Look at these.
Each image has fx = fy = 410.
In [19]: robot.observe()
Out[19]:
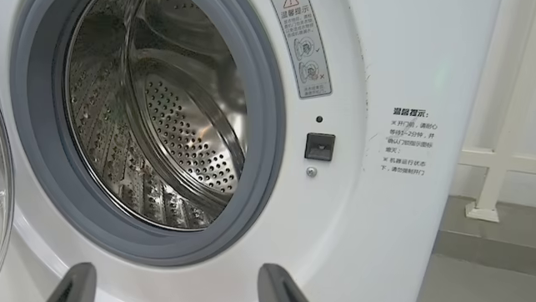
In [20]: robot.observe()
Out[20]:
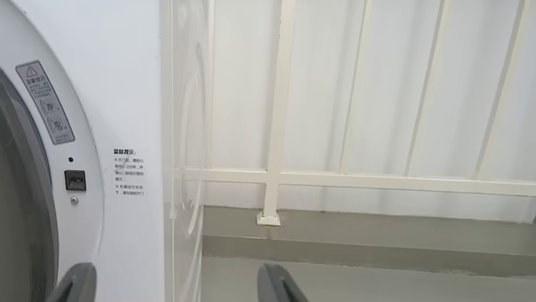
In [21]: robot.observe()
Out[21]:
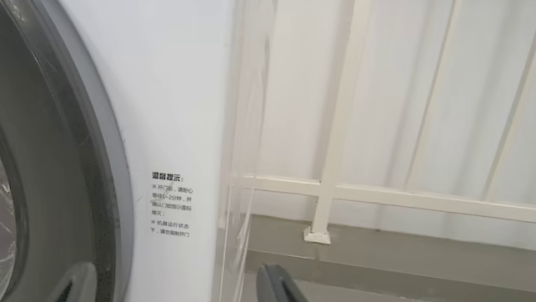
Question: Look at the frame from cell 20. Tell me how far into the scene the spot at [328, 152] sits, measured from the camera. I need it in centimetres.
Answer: 153.4 cm

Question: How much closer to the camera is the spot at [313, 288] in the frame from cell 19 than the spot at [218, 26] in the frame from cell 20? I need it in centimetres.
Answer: 100.7 cm

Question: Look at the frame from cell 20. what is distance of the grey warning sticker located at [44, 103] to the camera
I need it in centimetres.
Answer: 40.4 cm

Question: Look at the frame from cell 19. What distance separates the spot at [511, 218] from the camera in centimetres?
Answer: 129.1 cm

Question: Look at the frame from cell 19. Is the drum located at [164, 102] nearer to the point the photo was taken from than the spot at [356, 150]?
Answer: no

